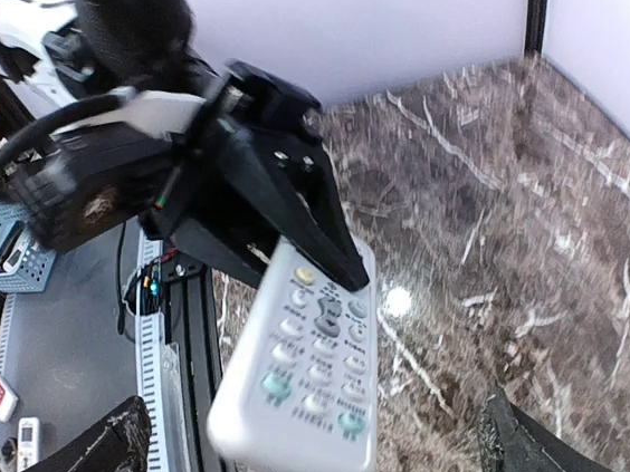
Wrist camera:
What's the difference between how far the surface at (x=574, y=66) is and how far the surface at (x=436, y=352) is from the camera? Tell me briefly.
by 182 mm
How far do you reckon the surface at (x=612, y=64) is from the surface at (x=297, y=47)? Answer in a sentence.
My estimate is 559 mm.
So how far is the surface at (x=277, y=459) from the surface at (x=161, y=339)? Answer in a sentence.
I'd say 446 mm.
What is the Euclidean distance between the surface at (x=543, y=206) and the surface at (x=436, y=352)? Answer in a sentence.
I'd say 251 mm.
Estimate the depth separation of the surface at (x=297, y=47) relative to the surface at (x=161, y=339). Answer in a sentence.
That's about 117 mm.
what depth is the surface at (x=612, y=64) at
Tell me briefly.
About 476 mm.
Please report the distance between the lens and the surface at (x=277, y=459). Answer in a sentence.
The depth is 87 mm.
